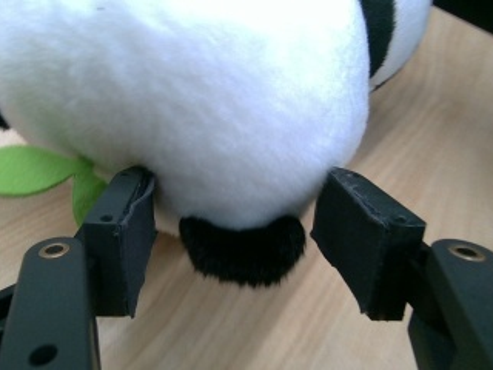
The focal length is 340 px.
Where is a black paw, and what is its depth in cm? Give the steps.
Pixel: (250, 256)
Endpoints: (189, 252), (303, 250)
Apparent size = √((303 - 189)² + (252 - 250)²) = 114 px
Real size ≈ 3.2 cm
Distance from the camera = focal length × real size / apparent size = 340 × 3.2 / 114 = 9.5 cm
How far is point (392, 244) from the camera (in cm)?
6.9
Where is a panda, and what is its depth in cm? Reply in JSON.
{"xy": [205, 90], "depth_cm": 9.2}
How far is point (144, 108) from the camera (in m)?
0.095
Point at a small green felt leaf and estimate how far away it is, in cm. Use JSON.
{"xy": [90, 185], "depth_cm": 11.2}
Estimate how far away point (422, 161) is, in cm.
22.9
